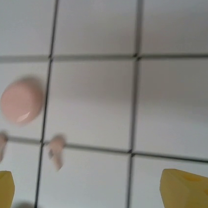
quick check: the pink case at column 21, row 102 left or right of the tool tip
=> left
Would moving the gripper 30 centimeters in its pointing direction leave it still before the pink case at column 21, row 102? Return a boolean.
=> false
